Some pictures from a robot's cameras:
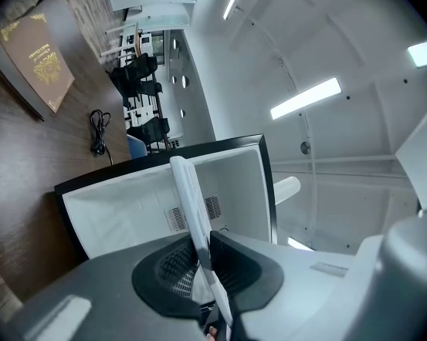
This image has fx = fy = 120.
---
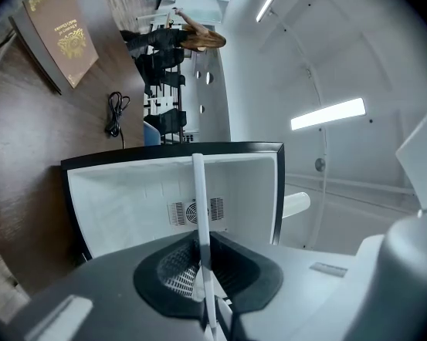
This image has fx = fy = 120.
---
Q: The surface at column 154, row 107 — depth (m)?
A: about 2.03 meters
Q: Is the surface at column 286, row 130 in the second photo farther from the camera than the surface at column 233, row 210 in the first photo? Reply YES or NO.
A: YES
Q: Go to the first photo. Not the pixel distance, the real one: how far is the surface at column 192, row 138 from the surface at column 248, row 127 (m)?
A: about 1.72 meters
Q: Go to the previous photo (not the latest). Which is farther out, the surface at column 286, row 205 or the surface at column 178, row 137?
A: the surface at column 178, row 137
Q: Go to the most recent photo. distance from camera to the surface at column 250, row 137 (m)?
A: about 2.75 meters
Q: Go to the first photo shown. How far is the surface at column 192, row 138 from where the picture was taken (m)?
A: about 3.62 meters
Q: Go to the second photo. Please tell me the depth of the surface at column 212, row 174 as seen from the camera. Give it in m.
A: about 0.39 meters
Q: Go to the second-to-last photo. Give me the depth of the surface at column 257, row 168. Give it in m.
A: about 0.25 meters
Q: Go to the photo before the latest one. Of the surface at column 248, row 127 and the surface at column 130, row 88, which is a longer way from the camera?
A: the surface at column 248, row 127
